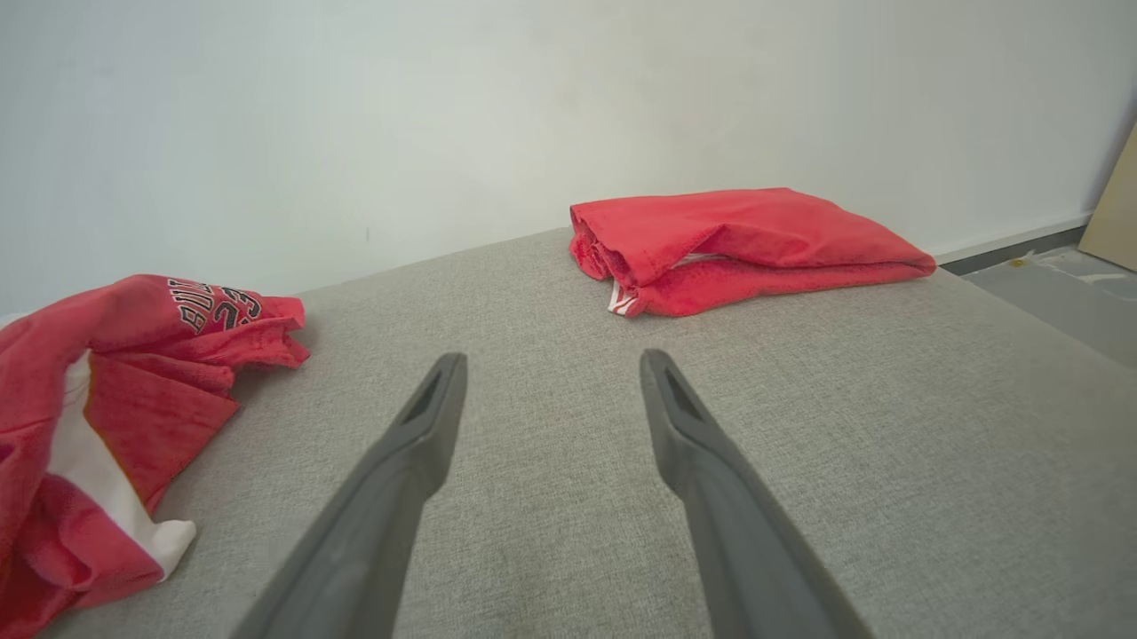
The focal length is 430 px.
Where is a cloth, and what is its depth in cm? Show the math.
Location: (696, 251)
Edges: (577, 262), (902, 239)
Size in pixels = √((902 - 577)² + (262 - 239)²) = 326 px
Actual size ≈ 22.2 cm
Distance from the camera = focal length × actual size / size in pixels = 430 × 22.2 / 326 = 29.3 cm
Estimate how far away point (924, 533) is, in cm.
15.1
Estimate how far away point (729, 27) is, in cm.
51.5
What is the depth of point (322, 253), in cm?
56.8
